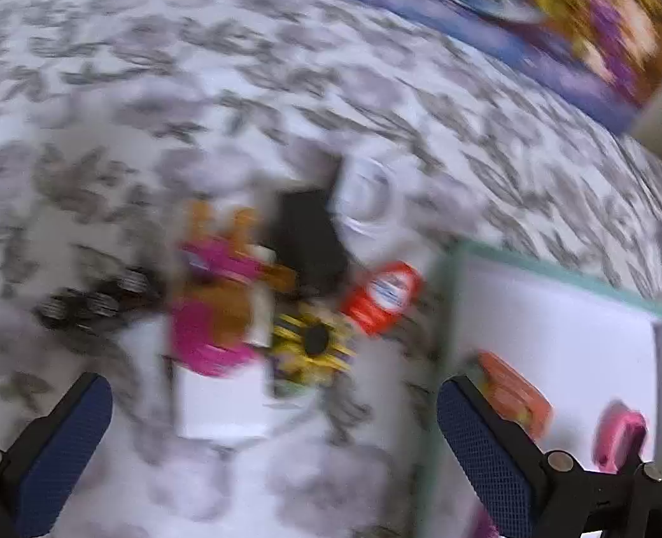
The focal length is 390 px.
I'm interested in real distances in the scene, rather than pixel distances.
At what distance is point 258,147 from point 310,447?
0.631 ft

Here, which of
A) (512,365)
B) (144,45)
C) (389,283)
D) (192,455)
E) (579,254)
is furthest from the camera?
(579,254)

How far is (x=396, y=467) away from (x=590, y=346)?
0.191m

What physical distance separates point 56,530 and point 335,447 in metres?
0.163

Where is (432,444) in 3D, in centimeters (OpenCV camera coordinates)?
(5.8, 9.5, 19.5)

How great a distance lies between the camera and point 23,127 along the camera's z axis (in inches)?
8.27

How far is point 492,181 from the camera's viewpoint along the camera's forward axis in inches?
11.74

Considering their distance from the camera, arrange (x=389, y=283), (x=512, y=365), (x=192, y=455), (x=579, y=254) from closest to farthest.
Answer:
(x=192, y=455)
(x=389, y=283)
(x=512, y=365)
(x=579, y=254)

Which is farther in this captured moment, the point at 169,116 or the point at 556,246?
the point at 556,246

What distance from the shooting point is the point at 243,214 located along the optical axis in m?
0.177

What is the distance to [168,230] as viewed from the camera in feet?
0.712

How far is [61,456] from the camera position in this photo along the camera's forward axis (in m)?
0.067

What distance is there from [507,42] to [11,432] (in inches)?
22.23

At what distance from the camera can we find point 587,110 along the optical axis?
1.310 ft

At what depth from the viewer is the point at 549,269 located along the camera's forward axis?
245mm

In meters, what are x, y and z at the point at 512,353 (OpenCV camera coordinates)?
(0.125, 0.057, 0.242)

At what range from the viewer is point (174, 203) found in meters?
0.224

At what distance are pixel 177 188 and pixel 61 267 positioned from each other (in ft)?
0.290

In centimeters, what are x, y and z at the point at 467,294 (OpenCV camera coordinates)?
(9.1, 1.7, 24.9)

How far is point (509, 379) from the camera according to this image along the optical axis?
0.687ft

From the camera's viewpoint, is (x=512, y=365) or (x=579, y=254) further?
(x=579, y=254)

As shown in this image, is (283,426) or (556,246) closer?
(283,426)

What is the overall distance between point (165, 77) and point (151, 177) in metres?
0.084
